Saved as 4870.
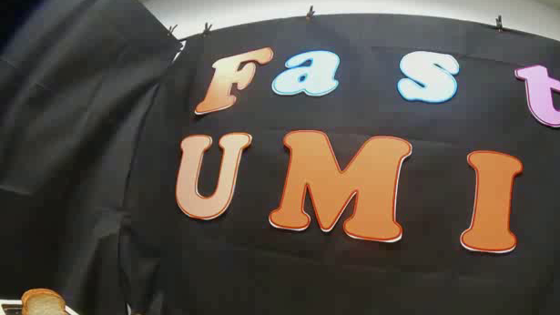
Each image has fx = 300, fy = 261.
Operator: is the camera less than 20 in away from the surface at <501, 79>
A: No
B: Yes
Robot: A
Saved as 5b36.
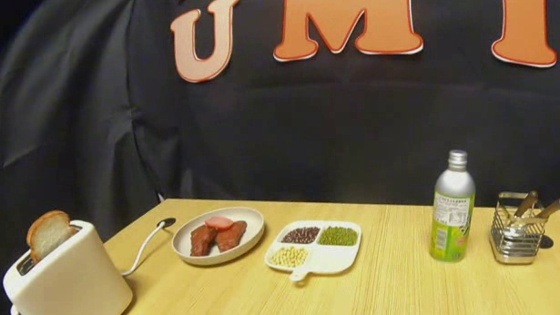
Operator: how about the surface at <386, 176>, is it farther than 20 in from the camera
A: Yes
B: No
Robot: A
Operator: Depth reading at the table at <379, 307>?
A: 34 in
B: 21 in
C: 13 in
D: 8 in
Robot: C
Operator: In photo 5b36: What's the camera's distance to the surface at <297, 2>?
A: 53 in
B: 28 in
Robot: B
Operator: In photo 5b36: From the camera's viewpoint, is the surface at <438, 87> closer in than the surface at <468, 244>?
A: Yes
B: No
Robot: B
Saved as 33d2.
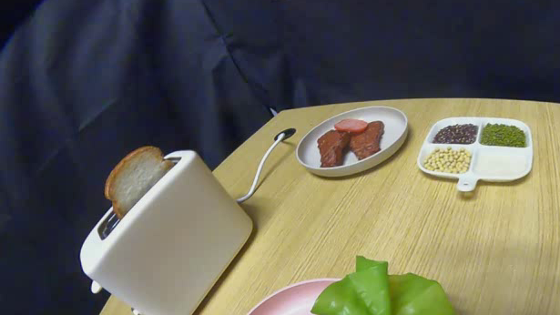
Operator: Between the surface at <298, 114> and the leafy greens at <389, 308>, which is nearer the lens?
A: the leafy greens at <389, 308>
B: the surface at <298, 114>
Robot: A
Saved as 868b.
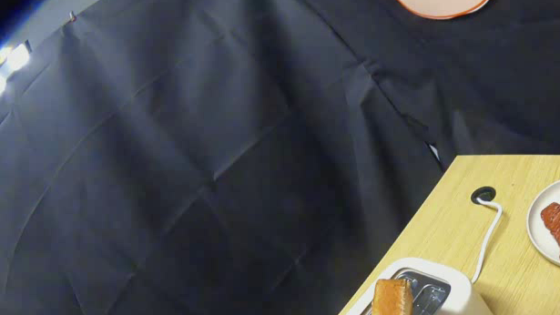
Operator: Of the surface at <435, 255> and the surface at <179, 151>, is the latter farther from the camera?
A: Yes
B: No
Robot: A
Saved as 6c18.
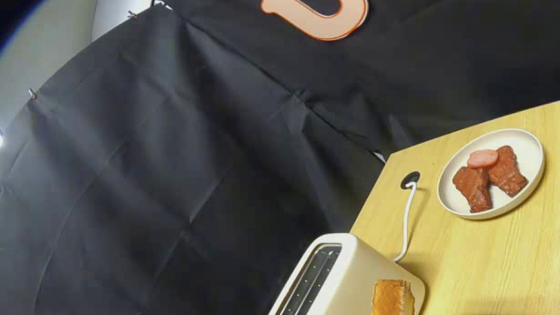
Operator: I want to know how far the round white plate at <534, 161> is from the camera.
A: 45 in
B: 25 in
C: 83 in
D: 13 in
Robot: D
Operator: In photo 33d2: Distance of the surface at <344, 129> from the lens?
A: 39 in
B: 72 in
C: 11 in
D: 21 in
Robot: D
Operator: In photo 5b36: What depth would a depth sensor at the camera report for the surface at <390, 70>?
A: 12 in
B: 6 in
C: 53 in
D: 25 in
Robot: D
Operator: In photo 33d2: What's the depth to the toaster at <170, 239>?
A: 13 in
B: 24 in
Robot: A
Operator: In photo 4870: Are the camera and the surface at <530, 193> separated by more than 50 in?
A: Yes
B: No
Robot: B
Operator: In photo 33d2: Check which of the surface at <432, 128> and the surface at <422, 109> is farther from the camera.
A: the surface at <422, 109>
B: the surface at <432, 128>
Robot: A
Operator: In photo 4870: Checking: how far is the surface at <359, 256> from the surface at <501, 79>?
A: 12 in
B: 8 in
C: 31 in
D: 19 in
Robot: C
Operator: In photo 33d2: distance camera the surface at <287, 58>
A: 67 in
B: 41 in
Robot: B
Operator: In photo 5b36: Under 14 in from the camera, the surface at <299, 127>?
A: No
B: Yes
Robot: A
